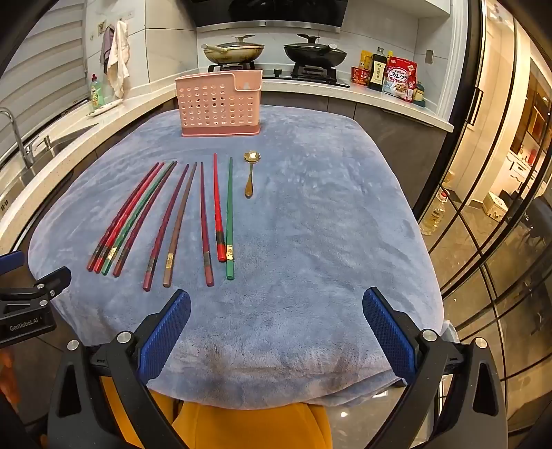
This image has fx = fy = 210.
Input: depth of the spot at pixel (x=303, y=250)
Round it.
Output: Approx. 24cm
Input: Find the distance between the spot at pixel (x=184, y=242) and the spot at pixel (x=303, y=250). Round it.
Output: Approx. 14cm
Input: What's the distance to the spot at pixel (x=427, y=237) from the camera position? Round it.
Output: Approx. 127cm
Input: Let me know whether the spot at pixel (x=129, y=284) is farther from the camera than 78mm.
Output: Yes
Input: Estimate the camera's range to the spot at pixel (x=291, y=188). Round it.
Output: Approx. 31cm
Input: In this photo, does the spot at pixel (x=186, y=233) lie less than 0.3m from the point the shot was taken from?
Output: Yes
